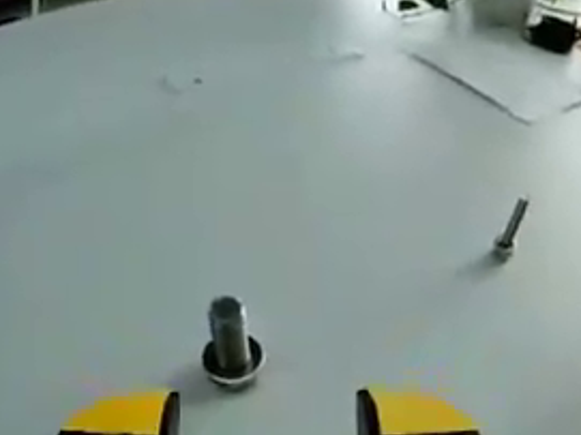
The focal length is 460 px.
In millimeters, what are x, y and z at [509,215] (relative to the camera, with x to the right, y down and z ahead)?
(204, 0, 389)

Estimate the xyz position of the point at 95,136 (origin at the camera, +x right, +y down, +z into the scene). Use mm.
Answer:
(-220, -91, 474)

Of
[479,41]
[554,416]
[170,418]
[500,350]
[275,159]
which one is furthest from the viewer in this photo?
[479,41]

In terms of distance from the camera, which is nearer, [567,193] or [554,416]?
[554,416]

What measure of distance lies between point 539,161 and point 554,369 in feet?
0.890

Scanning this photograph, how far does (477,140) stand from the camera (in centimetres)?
48.5

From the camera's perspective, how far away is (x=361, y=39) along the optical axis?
0.710 metres

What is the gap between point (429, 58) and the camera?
0.658 m

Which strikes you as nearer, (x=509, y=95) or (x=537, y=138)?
(x=537, y=138)

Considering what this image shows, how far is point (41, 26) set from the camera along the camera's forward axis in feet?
2.664

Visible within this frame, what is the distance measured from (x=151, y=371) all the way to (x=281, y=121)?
0.318 meters

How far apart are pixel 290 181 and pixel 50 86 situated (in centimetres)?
41.5

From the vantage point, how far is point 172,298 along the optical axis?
314 millimetres

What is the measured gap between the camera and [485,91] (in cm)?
58.4

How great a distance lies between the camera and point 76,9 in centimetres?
89.0

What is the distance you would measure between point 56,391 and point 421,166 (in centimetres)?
37.7

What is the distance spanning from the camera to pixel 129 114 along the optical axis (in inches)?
20.02

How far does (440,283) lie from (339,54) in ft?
1.454

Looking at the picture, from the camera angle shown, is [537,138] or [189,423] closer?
[189,423]

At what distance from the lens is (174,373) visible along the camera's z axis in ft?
0.883

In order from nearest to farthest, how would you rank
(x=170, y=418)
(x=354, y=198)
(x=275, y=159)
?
(x=170, y=418) → (x=354, y=198) → (x=275, y=159)

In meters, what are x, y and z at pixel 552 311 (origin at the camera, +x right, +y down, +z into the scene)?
(0.204, 0.075, 0.307)

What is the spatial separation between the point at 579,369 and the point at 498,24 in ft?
2.704
